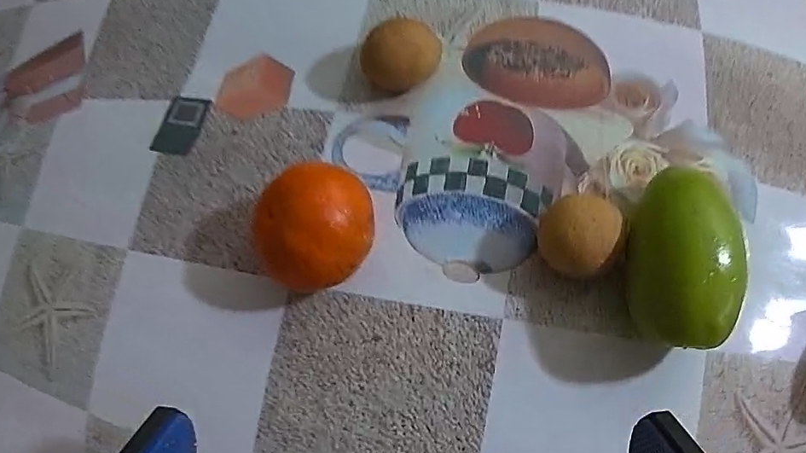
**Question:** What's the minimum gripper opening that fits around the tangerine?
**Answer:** about 1.4 inches

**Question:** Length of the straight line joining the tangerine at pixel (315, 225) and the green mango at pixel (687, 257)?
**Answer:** about 3.8 inches

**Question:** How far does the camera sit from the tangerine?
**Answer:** about 5.3 inches

